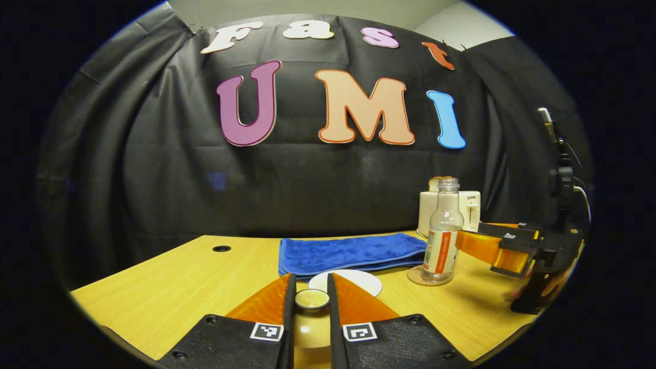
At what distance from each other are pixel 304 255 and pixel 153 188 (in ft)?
1.824

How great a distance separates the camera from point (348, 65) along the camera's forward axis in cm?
60.4

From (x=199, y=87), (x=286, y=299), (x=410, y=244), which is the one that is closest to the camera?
(x=286, y=299)

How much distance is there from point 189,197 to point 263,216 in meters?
0.281

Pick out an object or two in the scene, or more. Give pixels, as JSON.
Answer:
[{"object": "lid", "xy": [312, 299]}]

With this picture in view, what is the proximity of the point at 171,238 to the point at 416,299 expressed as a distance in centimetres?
72.6

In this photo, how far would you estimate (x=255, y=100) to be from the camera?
520 mm

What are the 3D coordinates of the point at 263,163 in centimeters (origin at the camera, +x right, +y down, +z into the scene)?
(-20.0, -7.8, 56.5)

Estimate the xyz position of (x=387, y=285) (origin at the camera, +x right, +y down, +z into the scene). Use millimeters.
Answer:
(101, 183, 255)

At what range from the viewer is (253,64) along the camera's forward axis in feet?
1.819

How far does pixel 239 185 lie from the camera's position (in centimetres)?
55.5

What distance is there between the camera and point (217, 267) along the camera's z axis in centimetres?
31.1

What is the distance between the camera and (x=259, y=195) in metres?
0.565

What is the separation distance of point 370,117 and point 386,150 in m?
0.138

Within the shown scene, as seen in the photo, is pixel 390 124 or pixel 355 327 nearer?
pixel 355 327

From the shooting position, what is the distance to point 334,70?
580 mm

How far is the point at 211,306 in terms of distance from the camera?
0.168 m

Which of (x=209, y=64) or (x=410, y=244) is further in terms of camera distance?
(x=209, y=64)
